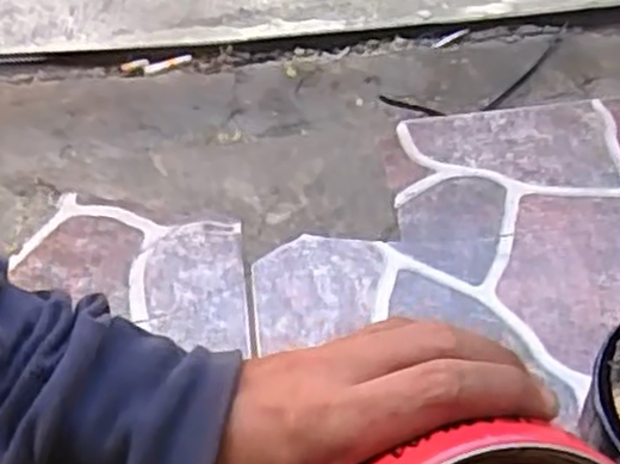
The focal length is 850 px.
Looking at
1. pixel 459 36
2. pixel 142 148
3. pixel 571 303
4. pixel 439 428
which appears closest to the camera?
pixel 439 428

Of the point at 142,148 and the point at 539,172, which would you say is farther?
the point at 142,148

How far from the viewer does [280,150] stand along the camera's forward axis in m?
0.661

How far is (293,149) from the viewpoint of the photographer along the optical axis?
65.9cm

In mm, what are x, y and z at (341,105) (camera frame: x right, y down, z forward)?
(27, -109, 741)

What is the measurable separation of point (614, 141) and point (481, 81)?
5.95 inches

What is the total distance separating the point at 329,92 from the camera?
0.750 metres

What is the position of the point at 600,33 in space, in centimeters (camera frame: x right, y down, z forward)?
(27.0, -18.4, 80.2)

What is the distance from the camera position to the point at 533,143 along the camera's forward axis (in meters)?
0.645

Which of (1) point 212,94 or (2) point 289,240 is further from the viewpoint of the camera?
(1) point 212,94

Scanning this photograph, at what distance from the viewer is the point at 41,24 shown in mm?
958

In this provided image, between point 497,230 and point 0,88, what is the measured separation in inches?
18.27

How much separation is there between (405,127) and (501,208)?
0.354 ft

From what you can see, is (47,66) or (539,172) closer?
(539,172)

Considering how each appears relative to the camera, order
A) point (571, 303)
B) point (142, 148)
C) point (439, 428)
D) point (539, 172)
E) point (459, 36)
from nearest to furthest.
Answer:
point (439, 428) < point (571, 303) < point (539, 172) < point (142, 148) < point (459, 36)

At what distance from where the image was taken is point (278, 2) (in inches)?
37.21

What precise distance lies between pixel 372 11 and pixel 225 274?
423 mm

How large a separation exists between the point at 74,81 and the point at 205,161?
193 millimetres

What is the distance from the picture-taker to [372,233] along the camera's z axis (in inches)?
23.00

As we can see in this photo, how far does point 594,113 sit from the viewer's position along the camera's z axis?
0.661 meters

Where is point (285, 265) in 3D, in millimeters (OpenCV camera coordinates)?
(-16, 22, 565)

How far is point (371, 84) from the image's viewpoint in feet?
2.471

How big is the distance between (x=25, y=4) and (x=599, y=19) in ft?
2.108
